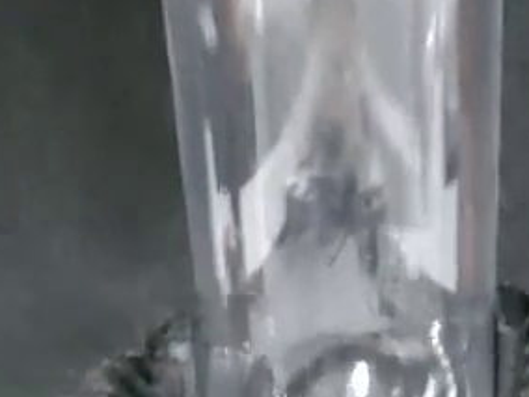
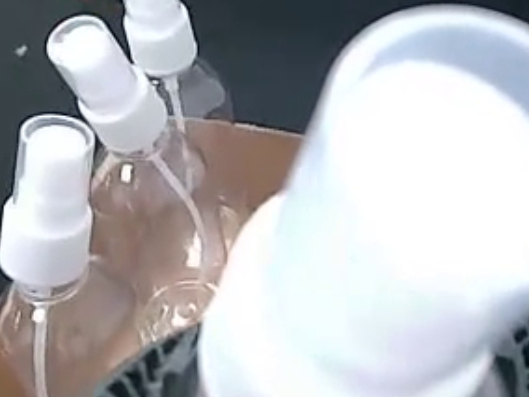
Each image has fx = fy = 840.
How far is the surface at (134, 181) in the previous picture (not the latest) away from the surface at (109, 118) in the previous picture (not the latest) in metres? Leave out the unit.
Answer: 0.011
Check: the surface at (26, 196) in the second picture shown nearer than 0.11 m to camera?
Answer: Nope
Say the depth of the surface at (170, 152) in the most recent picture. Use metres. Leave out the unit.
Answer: 0.274
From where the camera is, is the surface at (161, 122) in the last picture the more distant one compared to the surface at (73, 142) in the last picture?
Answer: Yep
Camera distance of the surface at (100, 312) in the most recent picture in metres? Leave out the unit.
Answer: 0.250
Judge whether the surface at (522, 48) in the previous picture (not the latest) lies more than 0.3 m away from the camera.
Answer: Nope
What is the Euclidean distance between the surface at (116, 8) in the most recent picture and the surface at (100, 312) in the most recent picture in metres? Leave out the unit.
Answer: 0.266
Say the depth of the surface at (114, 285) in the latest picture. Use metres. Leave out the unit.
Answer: 0.258
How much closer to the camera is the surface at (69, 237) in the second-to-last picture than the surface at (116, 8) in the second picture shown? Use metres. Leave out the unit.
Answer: 0.331
